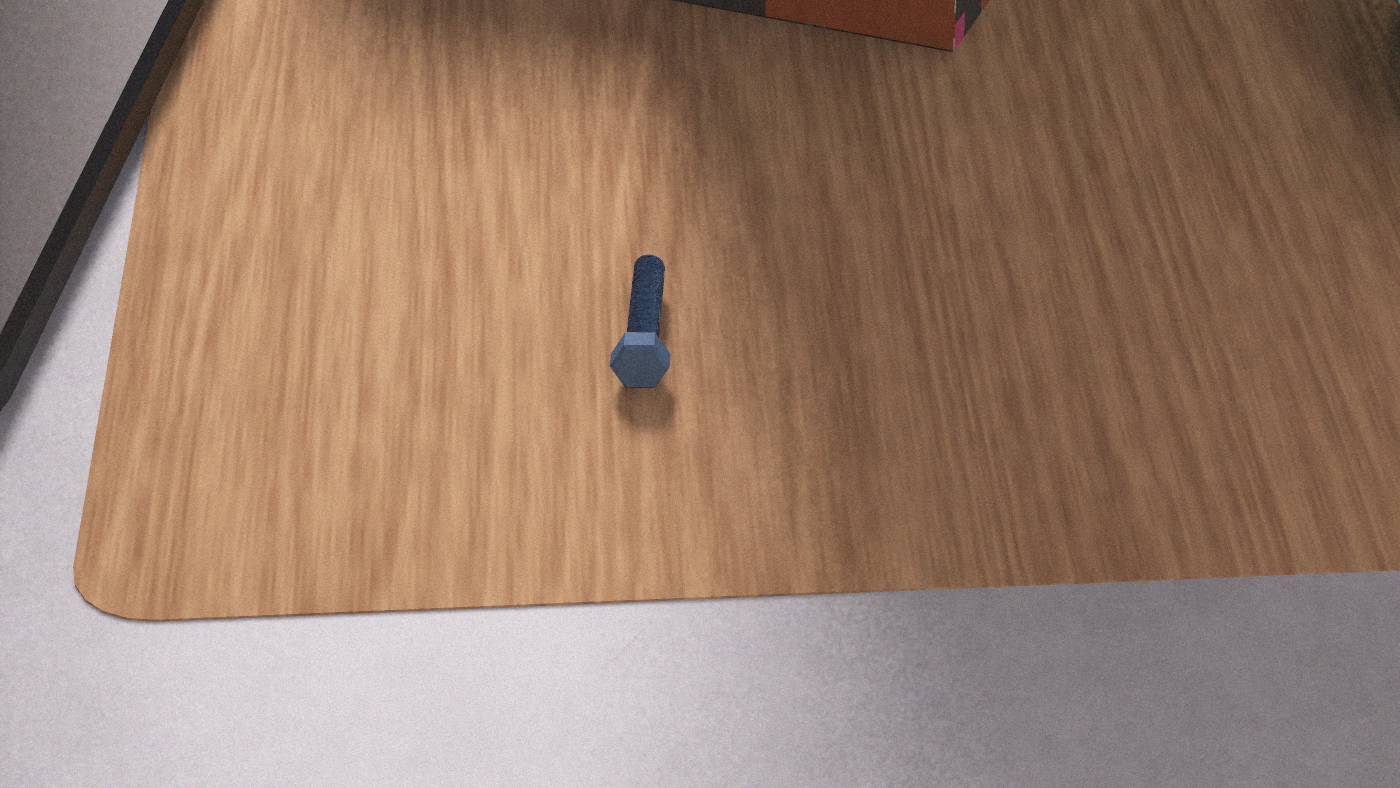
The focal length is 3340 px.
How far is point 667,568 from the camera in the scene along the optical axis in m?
0.466

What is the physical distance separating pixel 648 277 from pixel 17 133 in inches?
4.37

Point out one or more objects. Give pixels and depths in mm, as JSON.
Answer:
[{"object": "bolt", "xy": [641, 337], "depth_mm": 499}]

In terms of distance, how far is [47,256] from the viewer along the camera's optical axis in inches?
20.36

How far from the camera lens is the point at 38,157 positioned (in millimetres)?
540

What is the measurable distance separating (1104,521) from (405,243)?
0.129 metres

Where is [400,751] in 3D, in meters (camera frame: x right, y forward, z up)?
(-0.039, 0.436, -0.047)

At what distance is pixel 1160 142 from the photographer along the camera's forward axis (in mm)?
558

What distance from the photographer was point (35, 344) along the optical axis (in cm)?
50.9

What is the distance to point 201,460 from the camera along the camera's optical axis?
1.602 feet

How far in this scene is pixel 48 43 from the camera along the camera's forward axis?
57.1cm

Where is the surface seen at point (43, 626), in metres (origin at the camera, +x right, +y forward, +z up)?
(-0.090, 0.458, -0.032)

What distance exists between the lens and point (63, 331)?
51.7 cm

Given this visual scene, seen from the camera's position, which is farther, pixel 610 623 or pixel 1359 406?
pixel 1359 406

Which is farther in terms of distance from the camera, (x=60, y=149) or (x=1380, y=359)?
(x=60, y=149)

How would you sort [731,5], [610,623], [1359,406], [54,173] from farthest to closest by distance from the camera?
[731,5] → [54,173] → [1359,406] → [610,623]

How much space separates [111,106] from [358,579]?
0.410 ft

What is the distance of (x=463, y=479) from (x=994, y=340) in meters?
0.086
